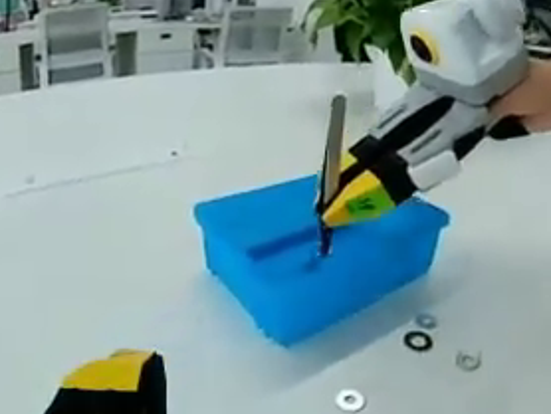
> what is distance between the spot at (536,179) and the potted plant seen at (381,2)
403 mm
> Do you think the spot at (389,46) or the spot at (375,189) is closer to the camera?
The spot at (375,189), by the look of it.
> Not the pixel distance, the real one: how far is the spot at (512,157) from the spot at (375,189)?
Somewhere around 448 mm.
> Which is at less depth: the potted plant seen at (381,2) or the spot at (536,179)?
I'd say the spot at (536,179).
